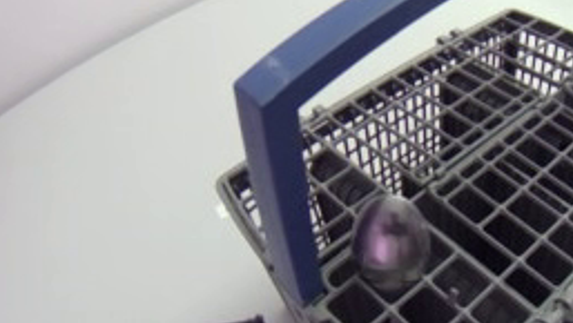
How far back from the lens is the spot at pixel x=438, y=3? Measure in mm. Leave out the unit.
=> 139
Is the spot at pixel x=79, y=34 or the spot at pixel x=540, y=210 the nearer one?
=> spot at pixel x=540, y=210
Distance of the spot at pixel x=239, y=47 from the lens? Measure in mm. Leave out the unit.
=> 553
